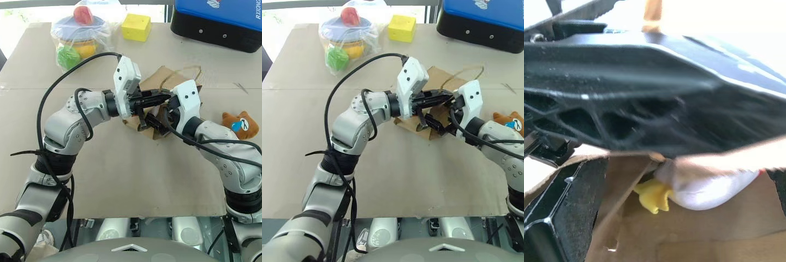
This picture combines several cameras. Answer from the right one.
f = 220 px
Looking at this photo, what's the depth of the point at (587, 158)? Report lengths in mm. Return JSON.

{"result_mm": 80}

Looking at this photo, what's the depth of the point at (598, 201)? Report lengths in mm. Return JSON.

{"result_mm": 84}

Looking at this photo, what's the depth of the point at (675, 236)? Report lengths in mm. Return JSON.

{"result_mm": 192}

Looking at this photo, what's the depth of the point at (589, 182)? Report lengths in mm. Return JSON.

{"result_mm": 77}

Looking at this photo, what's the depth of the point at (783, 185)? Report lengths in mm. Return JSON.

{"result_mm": 83}

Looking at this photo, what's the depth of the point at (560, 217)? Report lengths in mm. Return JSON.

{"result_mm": 62}

